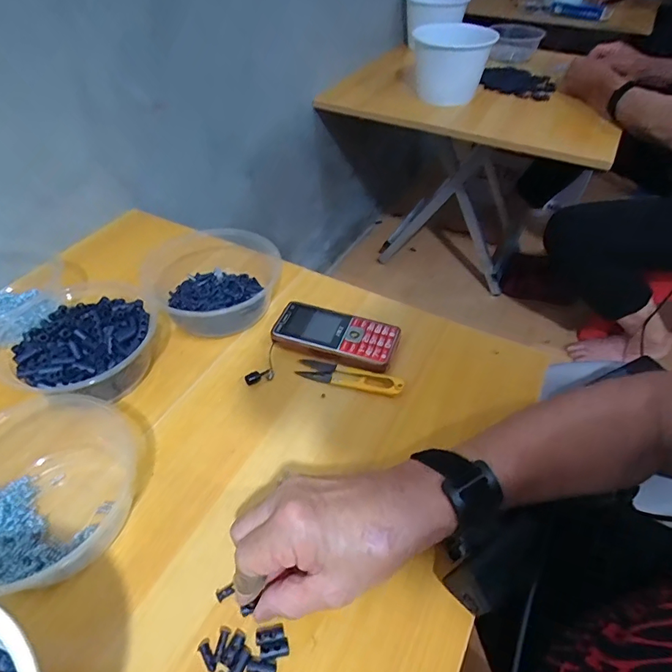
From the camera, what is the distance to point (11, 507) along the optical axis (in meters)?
0.348

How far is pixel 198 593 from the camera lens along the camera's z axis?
313 millimetres

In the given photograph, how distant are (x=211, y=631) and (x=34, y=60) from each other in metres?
0.612

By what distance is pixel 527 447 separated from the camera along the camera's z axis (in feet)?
1.006

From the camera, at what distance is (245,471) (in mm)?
376

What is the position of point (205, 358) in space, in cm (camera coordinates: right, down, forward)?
(-13.4, 2.3, 46.4)

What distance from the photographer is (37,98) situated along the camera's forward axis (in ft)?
1.742

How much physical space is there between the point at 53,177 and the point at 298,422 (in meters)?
0.464

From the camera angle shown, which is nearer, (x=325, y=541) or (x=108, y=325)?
(x=325, y=541)

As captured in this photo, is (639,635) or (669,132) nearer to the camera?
(639,635)

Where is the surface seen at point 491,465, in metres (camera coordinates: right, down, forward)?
(0.104, 0.087, 0.302)

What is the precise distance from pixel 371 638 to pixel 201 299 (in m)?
0.365

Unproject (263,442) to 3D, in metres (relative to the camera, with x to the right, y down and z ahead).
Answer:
(-0.064, 0.094, 0.397)

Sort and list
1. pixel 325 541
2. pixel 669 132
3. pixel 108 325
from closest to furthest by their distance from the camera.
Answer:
pixel 325 541, pixel 108 325, pixel 669 132

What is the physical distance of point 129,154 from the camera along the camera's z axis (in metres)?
0.639

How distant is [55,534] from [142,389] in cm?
14.1

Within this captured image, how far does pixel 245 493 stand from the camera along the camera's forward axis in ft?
1.187

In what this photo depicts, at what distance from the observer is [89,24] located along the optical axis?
1.722ft

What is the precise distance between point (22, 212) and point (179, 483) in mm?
428

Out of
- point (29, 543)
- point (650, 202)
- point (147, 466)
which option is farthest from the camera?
point (650, 202)

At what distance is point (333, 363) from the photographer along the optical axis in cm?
45.4

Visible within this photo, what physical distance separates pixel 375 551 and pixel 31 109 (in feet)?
2.008
